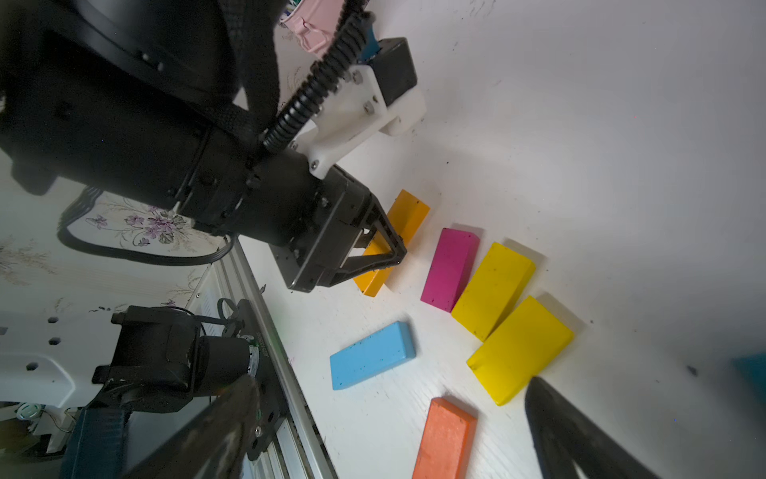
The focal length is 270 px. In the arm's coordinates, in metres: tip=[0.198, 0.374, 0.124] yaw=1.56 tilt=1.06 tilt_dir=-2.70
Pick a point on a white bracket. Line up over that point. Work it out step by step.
White bracket: at (352, 120)
Where the gripper would land: (488, 384)
Offset right in the image ≈ -0.025 m
Offset up in the image ≈ 0.137 m
Image right, in the arm's axes = (cos(yaw), sin(yaw)) = (cos(1.56), sin(1.56)) = (0.011, 1.000)
Image up, in the arm's axes = (-sin(yaw), cos(yaw)) = (-1.000, 0.011)
Move = offset right × image right + offset up × image up = -0.025 × (0.011, 1.000) + 0.137 × (-1.000, 0.011) = (-0.137, -0.023) m
Goal = tip + move = (0.198, 0.374) + (-0.137, -0.023) = (0.061, 0.351) m
Length of the move = √((-0.137)² + (-0.023)²) = 0.139 m
Lined up before the move (within 0.02 m)? 0.139 ≥ 0.02, so no
